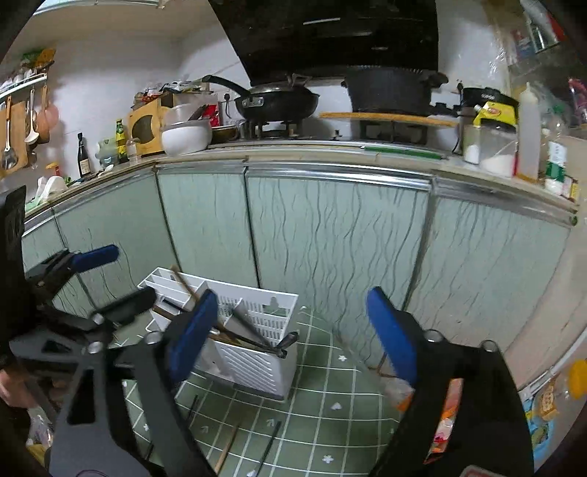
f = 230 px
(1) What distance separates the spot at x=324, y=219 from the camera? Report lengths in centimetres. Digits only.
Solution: 51.8
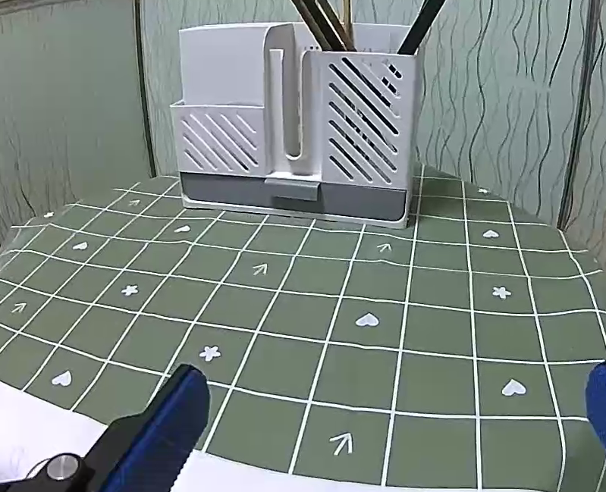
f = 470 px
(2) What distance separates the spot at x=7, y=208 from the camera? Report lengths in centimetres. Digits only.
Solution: 76.3
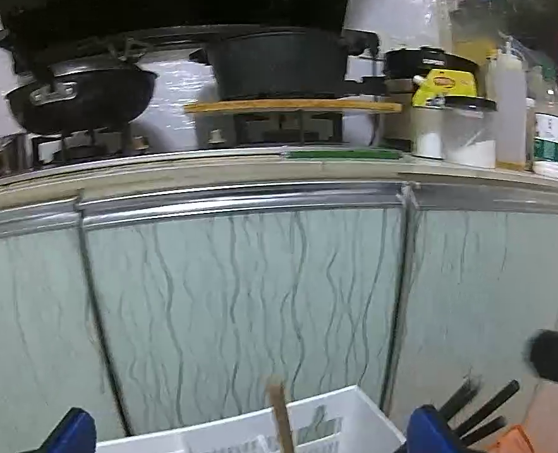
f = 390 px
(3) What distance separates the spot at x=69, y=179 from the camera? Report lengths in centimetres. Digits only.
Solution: 48.6
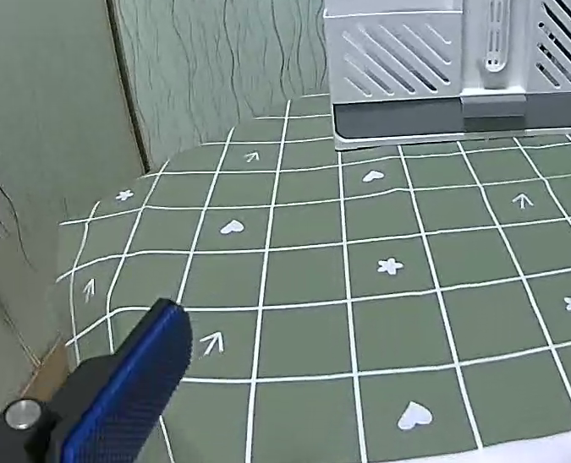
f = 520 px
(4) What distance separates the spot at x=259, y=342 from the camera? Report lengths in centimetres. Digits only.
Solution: 26.4
